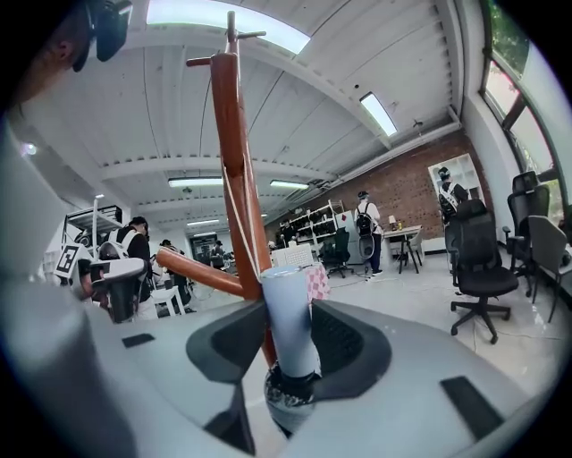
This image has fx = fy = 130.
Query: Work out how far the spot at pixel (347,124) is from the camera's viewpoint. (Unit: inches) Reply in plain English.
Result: The camera sees the spot at pixel (347,124) at a depth of 78.1 in.
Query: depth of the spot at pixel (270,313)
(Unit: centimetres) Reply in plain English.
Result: The distance between the lens and the spot at pixel (270,313) is 9.1 cm.
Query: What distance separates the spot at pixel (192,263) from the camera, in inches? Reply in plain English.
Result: The distance between the lens and the spot at pixel (192,263) is 4.2 in.
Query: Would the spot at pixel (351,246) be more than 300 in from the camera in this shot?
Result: Nope.
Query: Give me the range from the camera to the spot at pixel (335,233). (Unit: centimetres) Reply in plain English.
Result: From the viewpoint of this photo, the spot at pixel (335,233) is 348.6 cm away.
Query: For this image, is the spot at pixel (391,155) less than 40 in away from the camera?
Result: Nope.
